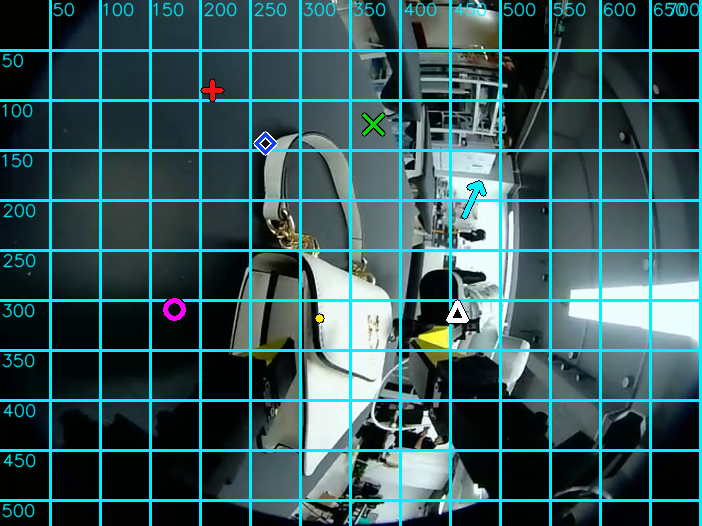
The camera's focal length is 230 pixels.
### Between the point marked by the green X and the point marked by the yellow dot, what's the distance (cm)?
33.2

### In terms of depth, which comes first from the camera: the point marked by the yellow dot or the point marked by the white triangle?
point marked by the yellow dot

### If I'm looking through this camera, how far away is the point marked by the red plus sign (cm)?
8.1

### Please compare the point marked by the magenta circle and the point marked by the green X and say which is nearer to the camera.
point marked by the magenta circle

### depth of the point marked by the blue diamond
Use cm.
13.0

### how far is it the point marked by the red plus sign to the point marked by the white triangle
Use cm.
37.7

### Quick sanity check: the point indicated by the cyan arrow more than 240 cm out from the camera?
Yes.

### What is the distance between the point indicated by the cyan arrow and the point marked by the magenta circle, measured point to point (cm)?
563.2

